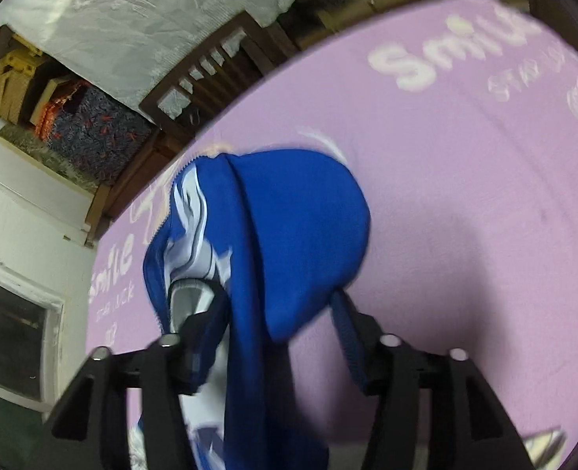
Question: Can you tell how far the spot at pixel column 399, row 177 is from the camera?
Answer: 131mm

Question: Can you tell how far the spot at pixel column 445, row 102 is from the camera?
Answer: 126mm

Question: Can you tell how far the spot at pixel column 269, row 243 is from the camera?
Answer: 145mm

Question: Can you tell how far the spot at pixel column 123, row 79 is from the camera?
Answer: 527mm

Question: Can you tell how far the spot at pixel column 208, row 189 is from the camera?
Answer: 182mm

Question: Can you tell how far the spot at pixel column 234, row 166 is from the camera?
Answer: 194mm

